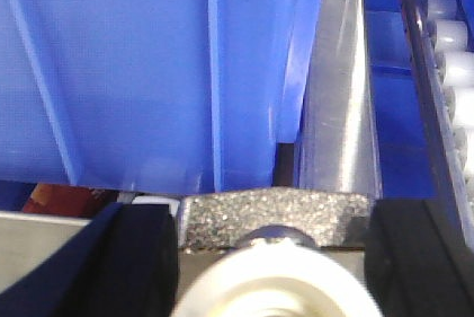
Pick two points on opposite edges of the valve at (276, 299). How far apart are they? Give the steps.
Actual size ≈ 3.1 cm
Edge pixels: (180, 299), (372, 299)
Apparent size = 372 - 180 = 192 px
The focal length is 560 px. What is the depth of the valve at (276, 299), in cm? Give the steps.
Depth = focal length · actual size / apparent size = 560 · 3.1 / 192 = 9.0 cm
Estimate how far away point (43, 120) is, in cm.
24.2
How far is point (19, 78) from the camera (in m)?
0.226
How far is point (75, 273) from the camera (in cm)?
8.2
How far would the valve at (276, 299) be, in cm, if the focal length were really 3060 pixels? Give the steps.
Depth = focal length · actual size / apparent size = 3060 · 3.1 / 192 = 49.4 cm
